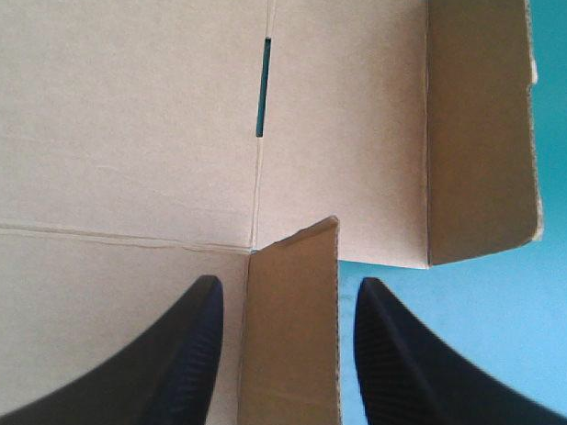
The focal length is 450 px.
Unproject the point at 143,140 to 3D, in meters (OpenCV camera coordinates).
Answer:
(-0.068, -0.035, 0.221)

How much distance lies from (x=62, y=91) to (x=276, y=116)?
10.5 centimetres

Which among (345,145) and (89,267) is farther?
(345,145)

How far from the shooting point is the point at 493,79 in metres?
0.23

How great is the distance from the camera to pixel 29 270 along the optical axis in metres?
0.20

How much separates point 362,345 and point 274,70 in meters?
0.18

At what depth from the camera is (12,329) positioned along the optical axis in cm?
19.1

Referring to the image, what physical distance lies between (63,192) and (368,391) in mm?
162

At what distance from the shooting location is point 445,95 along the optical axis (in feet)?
0.86

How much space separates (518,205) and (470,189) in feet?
0.11

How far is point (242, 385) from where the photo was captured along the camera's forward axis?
0.21 m

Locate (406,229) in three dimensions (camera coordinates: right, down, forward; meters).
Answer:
(0.070, 0.009, 0.259)

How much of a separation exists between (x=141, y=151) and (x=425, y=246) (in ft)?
0.53

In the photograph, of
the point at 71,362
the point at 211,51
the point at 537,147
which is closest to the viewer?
the point at 71,362

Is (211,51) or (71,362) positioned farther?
(211,51)

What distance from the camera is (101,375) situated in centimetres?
7.5

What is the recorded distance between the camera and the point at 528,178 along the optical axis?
199 millimetres

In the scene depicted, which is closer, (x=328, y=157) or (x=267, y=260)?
(x=267, y=260)

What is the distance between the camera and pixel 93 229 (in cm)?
20.7

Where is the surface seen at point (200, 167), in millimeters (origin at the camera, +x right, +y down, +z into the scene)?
(-42, -23, 228)

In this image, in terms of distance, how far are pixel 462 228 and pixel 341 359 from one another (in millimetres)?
92

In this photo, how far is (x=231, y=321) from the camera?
22.0 cm

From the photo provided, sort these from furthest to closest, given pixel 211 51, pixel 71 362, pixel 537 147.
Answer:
pixel 537 147 → pixel 211 51 → pixel 71 362
